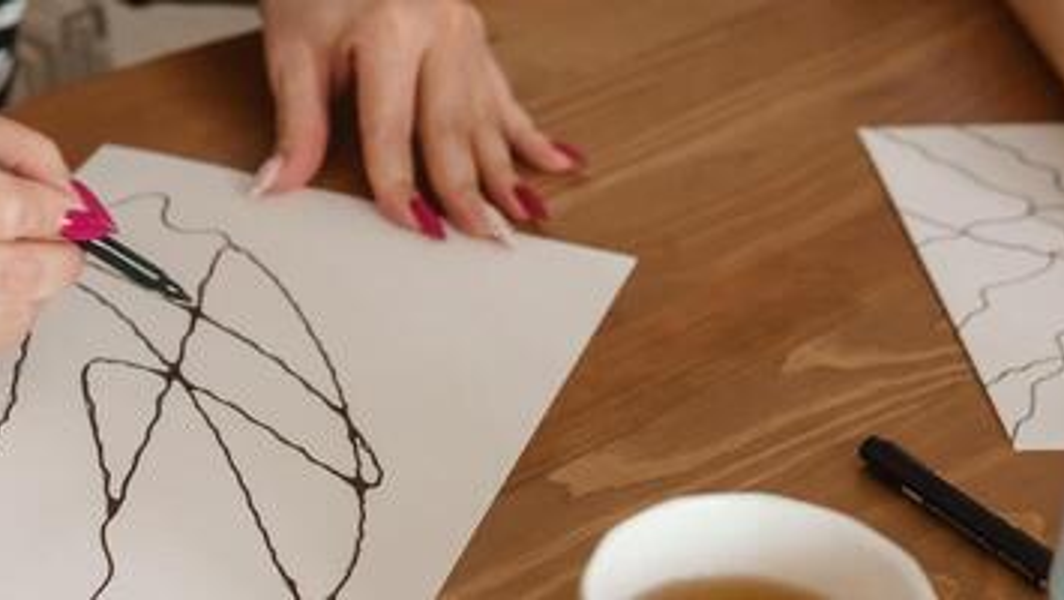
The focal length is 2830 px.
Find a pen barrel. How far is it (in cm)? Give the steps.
Location: (957, 511)
Edge pixels: (861, 445), (1047, 571)
Span in pixels = √((1047 - 861)² + (571 - 445)²) = 225 px
True span ≈ 8.5 cm
Distance = focal length · true span / span in pixels = 2830 · 8.5 / 225 = 106.9 cm
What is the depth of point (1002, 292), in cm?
121.0
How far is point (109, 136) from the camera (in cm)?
134.0
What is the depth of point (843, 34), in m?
1.419
